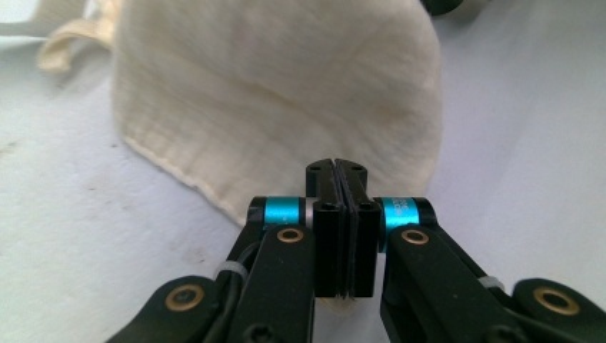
- How much distance separates the camera from the spot at (486,97)?
(1) 2.5in
(2) 1.7in
(3) 5.4in
(4) 3.7in
- 3
- Between the spot at (458,37) and the spot at (273,217), what's closest to the camera?
(1) the spot at (273,217)
(2) the spot at (458,37)
- 1
- How far is the spot at (105,83) from me, looking through this camera?
(1) 11.8in
(2) 5.8in
- 2
- I'd like the distance from the camera to the spot at (333,155).
(1) 7.7in
(2) 4.3in
- 2
- What's the z-distance of the spot at (445,195) from the camera?
(1) 4.6in
(2) 2.2in
- 1
- Depth estimate for the spot at (443,160), please.
(1) 0.7in
(2) 2.4in
(3) 4.4in
(4) 1.3in
- 3
- So how far is the spot at (458,37) from the spot at (333,155)?
(1) 1.1in
(2) 2.1in
(3) 4.0in
- 3
